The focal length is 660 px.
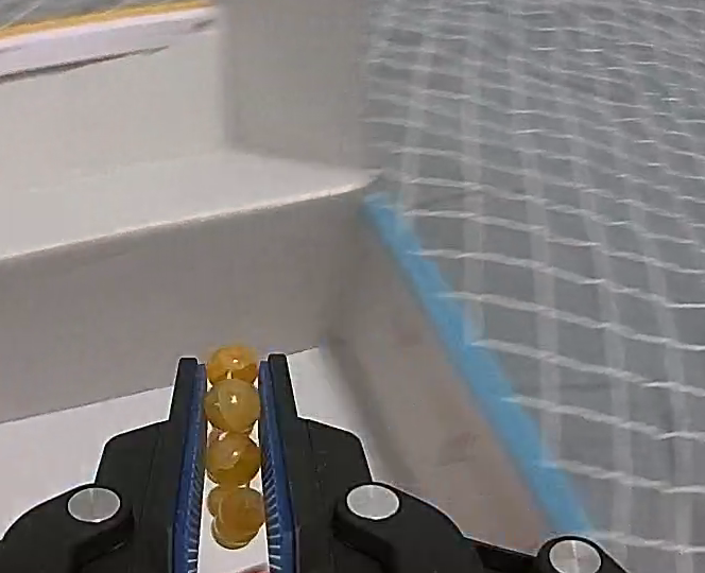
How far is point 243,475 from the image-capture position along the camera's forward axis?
0.11 m

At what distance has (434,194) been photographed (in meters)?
0.48

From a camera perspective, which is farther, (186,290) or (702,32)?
(702,32)

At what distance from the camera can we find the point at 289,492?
0.269 feet

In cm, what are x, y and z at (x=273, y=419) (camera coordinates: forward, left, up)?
(10.1, 1.2, -2.1)

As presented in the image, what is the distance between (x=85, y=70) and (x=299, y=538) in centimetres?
44.4

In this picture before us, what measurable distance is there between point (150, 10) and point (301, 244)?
261 mm

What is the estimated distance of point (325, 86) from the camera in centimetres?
32.2

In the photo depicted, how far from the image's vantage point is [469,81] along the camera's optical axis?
24.27 inches

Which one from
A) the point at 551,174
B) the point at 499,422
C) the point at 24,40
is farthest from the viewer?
the point at 551,174

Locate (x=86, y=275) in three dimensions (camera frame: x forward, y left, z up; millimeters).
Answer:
(263, 113, 4)

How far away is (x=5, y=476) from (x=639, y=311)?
16.15 inches

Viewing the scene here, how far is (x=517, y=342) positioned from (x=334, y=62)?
8.02 inches

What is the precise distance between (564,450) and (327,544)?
31.2cm

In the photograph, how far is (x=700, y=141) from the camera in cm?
61.2

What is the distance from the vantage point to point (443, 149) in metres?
0.53

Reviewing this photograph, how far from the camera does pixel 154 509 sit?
77mm

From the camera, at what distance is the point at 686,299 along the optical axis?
44.6 cm

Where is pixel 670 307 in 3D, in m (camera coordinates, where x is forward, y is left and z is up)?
(0.438, -0.234, -0.019)

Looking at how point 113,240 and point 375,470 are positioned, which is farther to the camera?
point 375,470

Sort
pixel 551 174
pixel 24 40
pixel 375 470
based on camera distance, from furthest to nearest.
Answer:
1. pixel 551 174
2. pixel 24 40
3. pixel 375 470

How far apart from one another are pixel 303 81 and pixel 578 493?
0.902 ft

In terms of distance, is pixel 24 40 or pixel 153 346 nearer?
pixel 153 346
